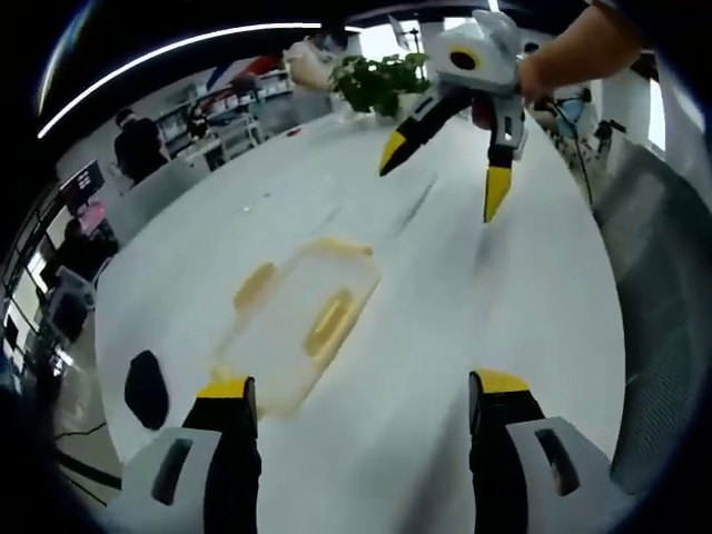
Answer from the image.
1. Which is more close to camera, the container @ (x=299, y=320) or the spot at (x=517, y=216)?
The container @ (x=299, y=320).
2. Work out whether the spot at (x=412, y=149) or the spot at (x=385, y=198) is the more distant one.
The spot at (x=385, y=198).
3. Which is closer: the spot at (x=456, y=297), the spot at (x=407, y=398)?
The spot at (x=407, y=398).
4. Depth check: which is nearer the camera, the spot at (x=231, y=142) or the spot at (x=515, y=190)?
The spot at (x=515, y=190).
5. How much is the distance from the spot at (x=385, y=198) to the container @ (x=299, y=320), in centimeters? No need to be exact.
22 centimetres.
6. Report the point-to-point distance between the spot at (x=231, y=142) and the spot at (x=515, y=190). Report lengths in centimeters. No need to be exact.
297 centimetres.
